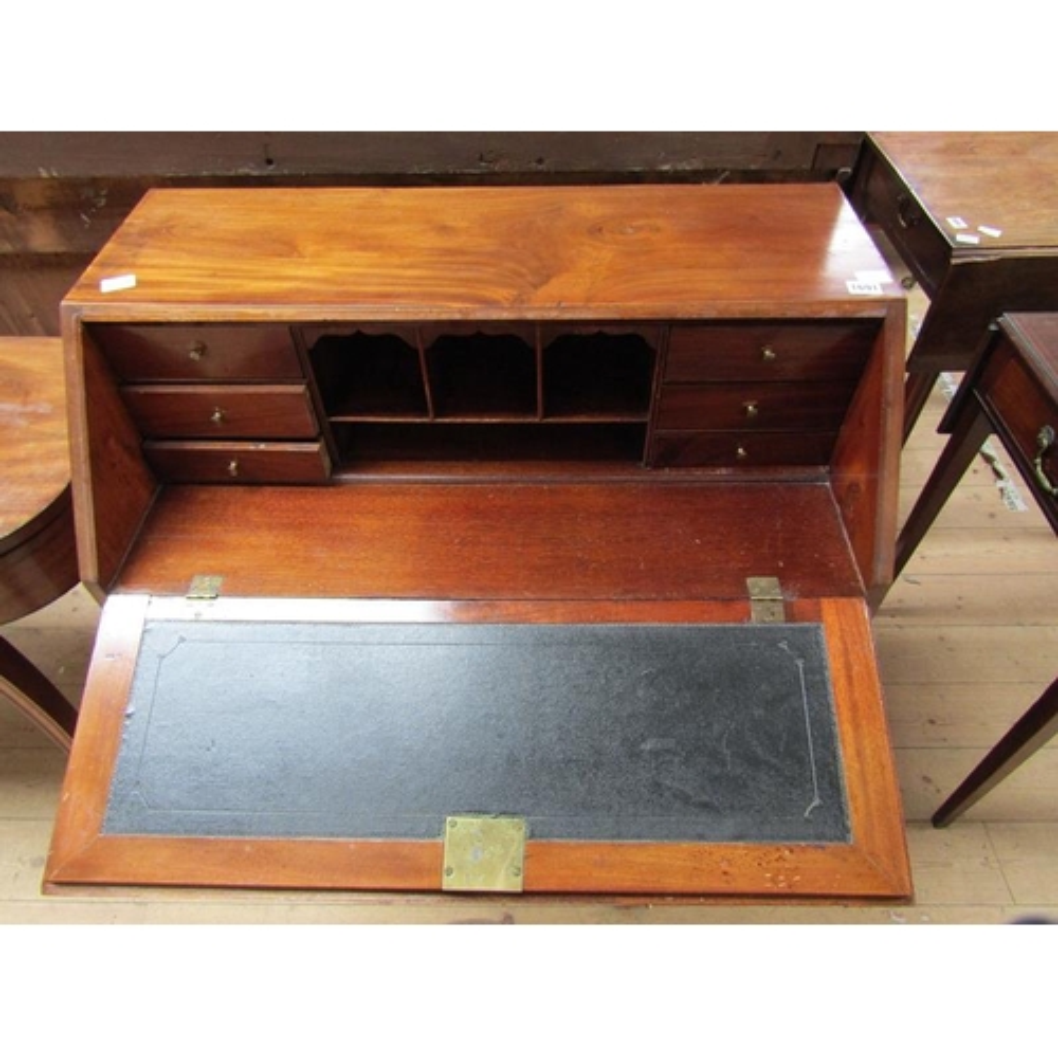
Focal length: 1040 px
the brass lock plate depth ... 1.04 m
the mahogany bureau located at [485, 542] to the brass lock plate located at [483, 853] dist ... 0.36 m
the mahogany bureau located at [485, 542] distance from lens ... 1.23 m
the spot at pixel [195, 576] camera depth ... 1.19 m
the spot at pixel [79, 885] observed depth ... 1.04 m
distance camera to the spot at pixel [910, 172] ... 1.41 m
